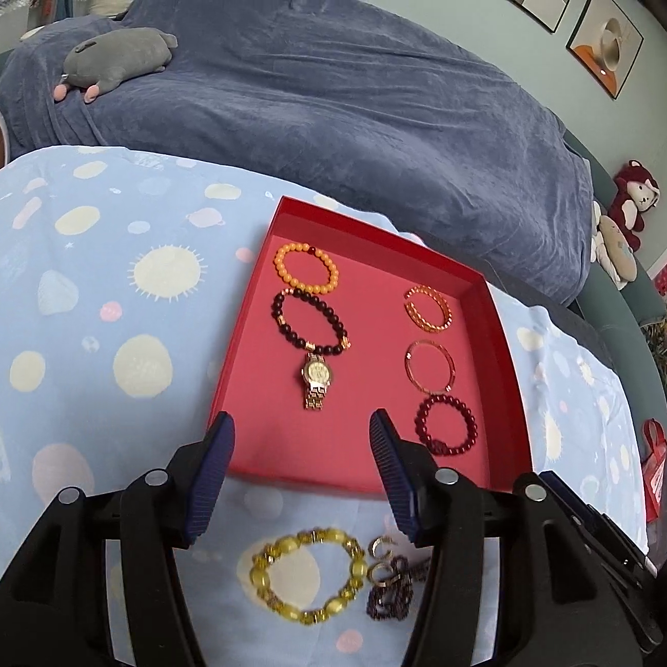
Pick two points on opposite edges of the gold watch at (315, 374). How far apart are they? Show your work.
Physical span ≈ 4.0 cm
Opposite edges: (305, 408), (322, 356)
Apparent span = √((322 − 305)² + (408 − 356)²) = 55 px
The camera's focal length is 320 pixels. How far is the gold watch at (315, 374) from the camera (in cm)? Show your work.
Distance = focal length × physical span ÷ apparent span = 320 × 4.0 ÷ 55 = 23.3 cm
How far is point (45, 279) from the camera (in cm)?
20.7
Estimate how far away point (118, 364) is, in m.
0.20
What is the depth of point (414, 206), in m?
0.78
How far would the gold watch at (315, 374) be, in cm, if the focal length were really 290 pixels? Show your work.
Distance = focal length × physical span ÷ apparent span = 290 × 4.0 ÷ 55 = 21.1 cm
